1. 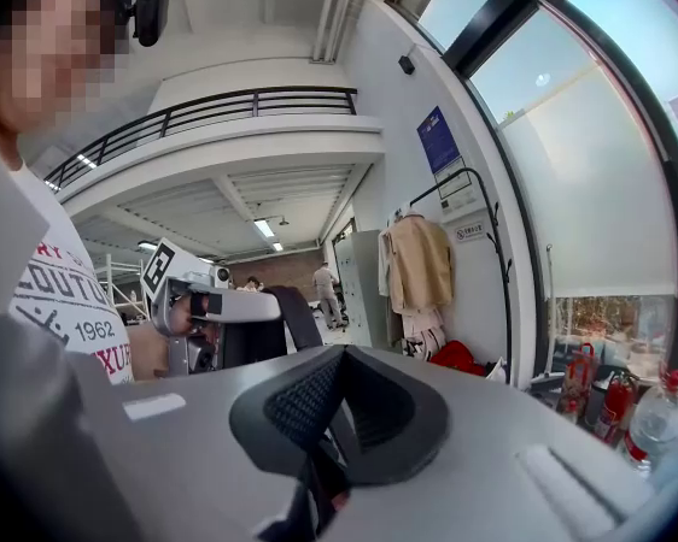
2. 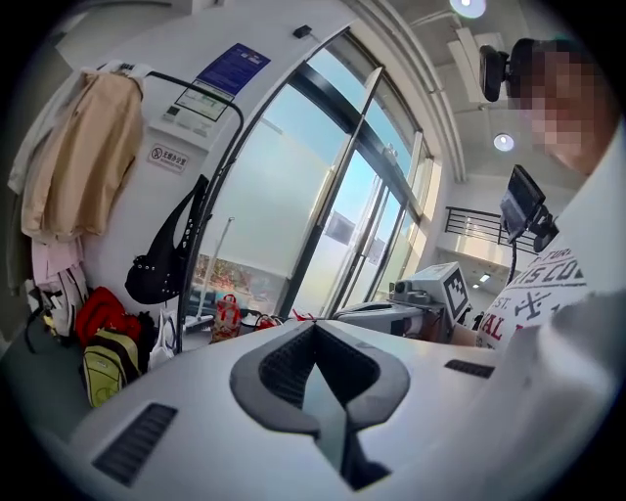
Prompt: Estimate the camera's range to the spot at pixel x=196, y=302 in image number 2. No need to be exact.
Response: 1.2 metres.

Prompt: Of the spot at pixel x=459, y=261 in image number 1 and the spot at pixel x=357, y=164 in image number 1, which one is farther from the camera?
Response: The spot at pixel x=357, y=164 in image number 1.

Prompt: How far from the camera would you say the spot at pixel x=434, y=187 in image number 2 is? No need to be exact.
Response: 2.8 metres.

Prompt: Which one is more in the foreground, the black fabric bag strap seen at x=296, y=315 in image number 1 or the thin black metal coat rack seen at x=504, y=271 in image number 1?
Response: The black fabric bag strap.

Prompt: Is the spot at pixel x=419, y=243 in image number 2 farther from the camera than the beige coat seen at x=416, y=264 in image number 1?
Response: Yes.

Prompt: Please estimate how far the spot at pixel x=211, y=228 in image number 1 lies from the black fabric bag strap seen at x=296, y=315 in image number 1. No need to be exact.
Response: 4.8 metres.

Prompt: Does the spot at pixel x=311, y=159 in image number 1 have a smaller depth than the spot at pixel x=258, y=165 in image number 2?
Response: No.

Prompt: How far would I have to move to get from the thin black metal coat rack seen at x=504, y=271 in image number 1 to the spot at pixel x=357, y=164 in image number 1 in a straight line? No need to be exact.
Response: 2.4 metres.

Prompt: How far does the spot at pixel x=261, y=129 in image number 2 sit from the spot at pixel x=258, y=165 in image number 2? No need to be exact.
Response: 0.3 metres.

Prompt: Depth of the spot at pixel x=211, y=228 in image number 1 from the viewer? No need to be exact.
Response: 3.8 metres.

